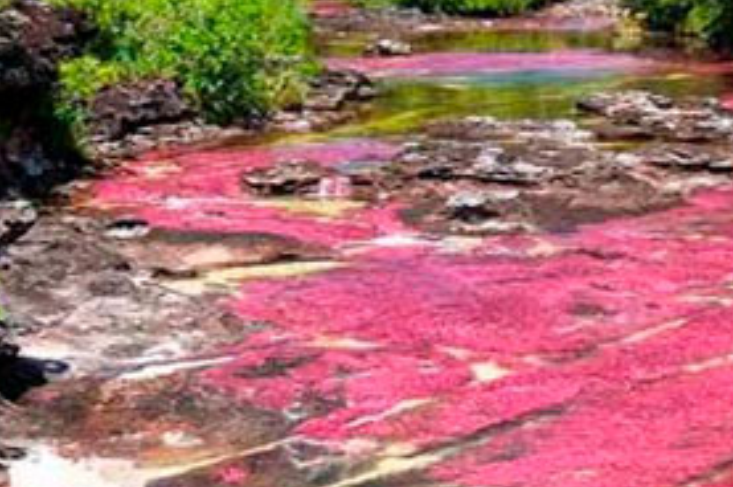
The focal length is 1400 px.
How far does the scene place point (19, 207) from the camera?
23.1 meters

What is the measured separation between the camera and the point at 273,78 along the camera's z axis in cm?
5069

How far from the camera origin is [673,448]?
1605cm

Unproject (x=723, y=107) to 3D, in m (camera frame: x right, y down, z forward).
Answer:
(11.42, -4.31, 45.87)

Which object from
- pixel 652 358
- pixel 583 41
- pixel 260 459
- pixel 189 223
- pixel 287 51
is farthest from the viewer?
pixel 583 41

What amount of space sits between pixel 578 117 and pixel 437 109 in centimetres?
601

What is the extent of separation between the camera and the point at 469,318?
72.8 ft

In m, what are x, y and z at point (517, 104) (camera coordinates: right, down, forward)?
(5.25, -4.81, 49.73)

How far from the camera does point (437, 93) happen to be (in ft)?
179

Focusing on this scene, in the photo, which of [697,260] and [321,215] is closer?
[697,260]

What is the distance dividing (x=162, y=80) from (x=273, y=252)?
20.7 m

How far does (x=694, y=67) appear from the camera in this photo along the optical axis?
61.6 m

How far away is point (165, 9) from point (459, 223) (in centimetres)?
2214

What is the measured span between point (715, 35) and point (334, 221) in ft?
139

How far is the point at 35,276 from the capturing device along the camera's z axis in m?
24.1

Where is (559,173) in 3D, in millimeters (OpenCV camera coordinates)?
(4709, -1686, 34690)

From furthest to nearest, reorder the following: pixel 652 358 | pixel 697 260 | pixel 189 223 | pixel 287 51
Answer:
1. pixel 287 51
2. pixel 189 223
3. pixel 697 260
4. pixel 652 358

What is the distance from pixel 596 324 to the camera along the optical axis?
71.8ft

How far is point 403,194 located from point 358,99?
1958 cm

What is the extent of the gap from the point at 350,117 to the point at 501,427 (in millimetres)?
32513

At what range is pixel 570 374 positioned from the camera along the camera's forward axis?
19271mm

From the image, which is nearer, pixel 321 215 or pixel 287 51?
pixel 321 215

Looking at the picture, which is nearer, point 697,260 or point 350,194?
point 697,260
